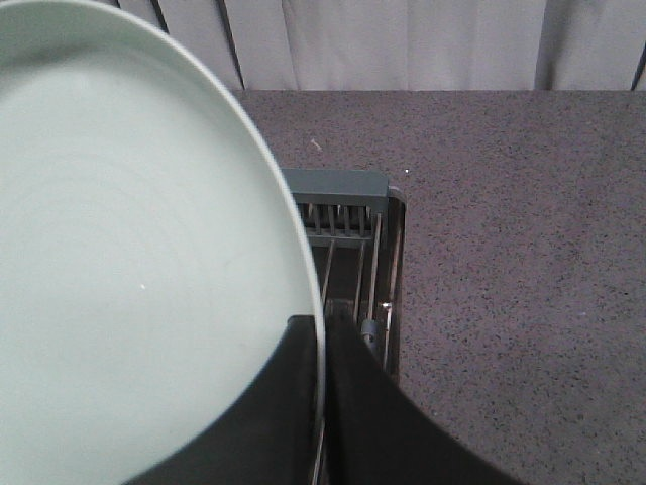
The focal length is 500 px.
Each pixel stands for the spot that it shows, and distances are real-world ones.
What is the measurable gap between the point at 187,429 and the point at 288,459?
105 mm

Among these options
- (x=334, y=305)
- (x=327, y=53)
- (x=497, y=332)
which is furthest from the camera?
(x=327, y=53)

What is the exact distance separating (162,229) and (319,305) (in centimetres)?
5.9

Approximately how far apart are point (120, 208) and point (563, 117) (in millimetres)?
520

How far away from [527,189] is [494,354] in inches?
7.28

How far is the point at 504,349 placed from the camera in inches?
14.75

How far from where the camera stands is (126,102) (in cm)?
15.7

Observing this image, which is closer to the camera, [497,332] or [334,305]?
[497,332]

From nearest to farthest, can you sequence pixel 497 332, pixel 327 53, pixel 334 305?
pixel 497 332 < pixel 334 305 < pixel 327 53

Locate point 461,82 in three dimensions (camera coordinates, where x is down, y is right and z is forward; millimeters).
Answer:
(-175, 167, 605)

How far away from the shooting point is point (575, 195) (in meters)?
0.470

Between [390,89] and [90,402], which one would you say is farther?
[390,89]

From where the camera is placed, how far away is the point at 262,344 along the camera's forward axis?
149 millimetres

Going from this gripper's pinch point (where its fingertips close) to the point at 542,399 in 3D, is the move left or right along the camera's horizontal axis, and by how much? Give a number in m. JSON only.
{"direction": "right", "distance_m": 0.150}

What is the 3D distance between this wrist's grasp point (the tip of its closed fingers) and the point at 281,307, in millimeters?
31

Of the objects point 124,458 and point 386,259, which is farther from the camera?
point 386,259

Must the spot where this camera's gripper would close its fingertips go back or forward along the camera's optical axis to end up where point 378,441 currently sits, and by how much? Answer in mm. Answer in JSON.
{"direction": "back", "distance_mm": 52}

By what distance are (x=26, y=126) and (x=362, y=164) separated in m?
0.400

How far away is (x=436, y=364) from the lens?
37.4cm

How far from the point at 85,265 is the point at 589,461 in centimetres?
31.5

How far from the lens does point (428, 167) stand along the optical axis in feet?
1.716

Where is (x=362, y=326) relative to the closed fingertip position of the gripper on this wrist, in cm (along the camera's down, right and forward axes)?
(5.3, 3.3, 29.6)

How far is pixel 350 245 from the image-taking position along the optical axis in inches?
20.12

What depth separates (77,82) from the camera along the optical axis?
16.0cm

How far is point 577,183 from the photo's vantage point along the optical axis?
0.481 metres

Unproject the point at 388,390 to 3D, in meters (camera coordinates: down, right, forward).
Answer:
(0.027, 0.011, 0.084)

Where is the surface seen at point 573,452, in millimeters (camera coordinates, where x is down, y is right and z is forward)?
(142, 159, 320)
